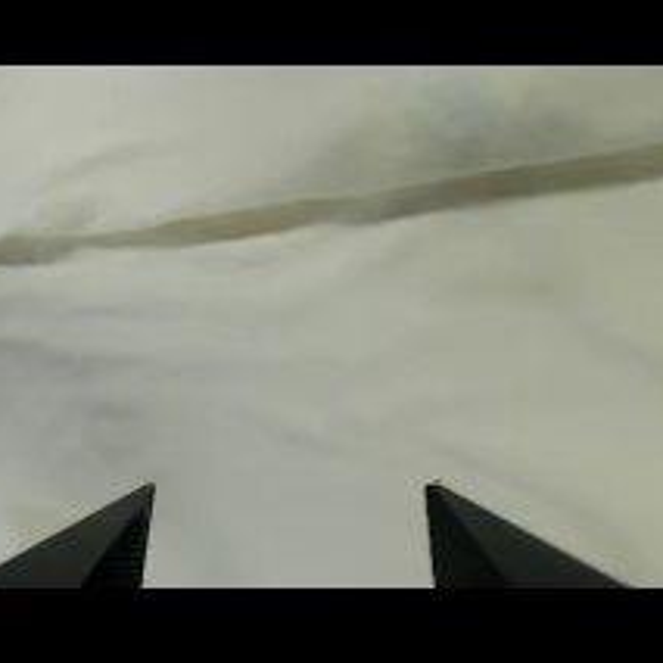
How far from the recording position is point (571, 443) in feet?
0.775

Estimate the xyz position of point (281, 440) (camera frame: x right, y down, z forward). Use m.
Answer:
(-0.022, 0.049, 0.315)

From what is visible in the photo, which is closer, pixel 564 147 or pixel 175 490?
pixel 564 147

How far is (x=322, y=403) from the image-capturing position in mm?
296

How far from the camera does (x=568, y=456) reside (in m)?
0.238

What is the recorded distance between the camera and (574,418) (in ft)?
0.769

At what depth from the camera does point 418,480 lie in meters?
0.274

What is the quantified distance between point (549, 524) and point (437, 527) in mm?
78

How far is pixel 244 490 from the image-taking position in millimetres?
337

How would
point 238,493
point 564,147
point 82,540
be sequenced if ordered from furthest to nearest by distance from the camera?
point 238,493 > point 564,147 > point 82,540

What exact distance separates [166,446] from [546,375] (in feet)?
0.686

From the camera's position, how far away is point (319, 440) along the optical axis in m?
0.301

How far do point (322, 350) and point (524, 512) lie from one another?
0.324ft

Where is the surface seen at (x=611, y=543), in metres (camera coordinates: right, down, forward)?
(0.090, 0.069, 0.235)

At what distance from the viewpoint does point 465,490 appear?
26.2cm

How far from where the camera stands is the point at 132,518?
167 mm

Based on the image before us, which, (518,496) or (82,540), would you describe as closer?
(82,540)

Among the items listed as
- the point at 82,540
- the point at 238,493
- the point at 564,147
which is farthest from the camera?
the point at 238,493

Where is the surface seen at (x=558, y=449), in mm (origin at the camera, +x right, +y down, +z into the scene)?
(75, 39, 239)

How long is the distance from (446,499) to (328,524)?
135 millimetres

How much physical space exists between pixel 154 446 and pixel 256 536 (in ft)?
0.259

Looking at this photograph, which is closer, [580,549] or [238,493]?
[580,549]

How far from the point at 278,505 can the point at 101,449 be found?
137 millimetres
